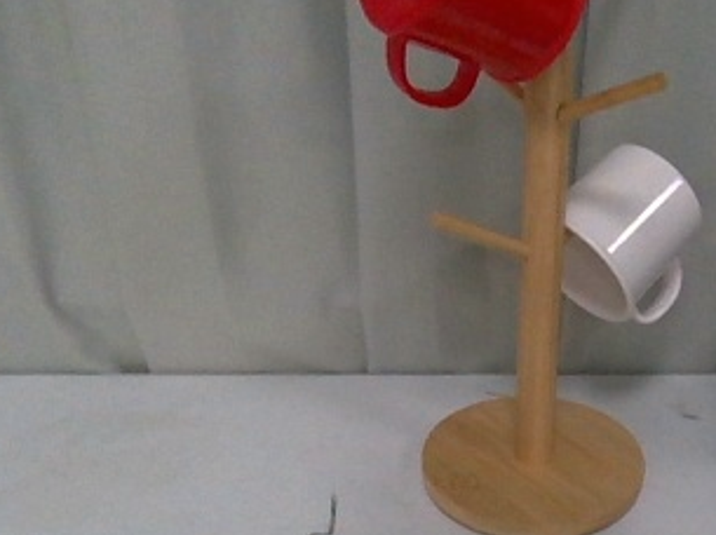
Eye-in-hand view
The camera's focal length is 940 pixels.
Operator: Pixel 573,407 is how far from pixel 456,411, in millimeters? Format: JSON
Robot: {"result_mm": 75}
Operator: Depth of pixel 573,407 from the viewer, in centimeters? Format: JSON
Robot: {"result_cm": 55.9}
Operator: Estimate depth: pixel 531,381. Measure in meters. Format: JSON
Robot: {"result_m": 0.487}
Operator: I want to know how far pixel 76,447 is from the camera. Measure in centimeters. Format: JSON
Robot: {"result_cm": 57.7}
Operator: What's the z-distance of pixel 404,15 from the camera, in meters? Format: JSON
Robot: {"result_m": 0.370}
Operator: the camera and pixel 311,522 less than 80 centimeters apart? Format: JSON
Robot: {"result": true}
